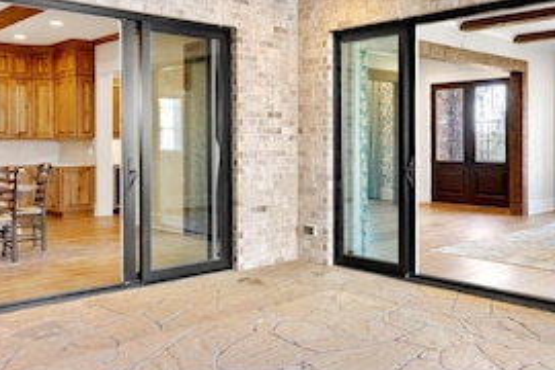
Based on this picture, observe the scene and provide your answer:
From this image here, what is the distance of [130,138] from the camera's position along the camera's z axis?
538 centimetres

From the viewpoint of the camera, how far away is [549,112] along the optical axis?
10.0m

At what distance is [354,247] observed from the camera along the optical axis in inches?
236

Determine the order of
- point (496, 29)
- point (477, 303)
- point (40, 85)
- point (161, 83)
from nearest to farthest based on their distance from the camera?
point (477, 303), point (161, 83), point (496, 29), point (40, 85)

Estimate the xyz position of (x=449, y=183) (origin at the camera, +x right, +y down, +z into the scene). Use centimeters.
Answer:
(314, -3, 1102)

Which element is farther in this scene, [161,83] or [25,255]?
[25,255]

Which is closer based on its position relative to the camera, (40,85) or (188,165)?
(188,165)

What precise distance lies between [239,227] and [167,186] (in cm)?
78

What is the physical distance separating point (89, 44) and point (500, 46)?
6367 mm

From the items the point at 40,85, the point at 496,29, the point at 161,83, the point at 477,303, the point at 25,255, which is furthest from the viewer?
the point at 40,85

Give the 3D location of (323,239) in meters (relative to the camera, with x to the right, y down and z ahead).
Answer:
(0.48, 0.51, 6.10)

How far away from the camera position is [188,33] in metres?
5.62

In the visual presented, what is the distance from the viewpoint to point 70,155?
10618 mm

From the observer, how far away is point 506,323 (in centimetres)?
410

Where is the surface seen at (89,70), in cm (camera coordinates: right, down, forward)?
(-288, -182, 1004)

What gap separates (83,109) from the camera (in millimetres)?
10078

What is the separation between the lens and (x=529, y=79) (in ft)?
31.9

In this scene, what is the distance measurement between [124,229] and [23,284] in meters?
0.98

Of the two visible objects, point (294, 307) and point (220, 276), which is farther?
point (220, 276)

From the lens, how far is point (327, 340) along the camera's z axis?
393 centimetres

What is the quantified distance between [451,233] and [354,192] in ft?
7.95

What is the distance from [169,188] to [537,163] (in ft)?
22.0

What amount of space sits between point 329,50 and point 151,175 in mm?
2031
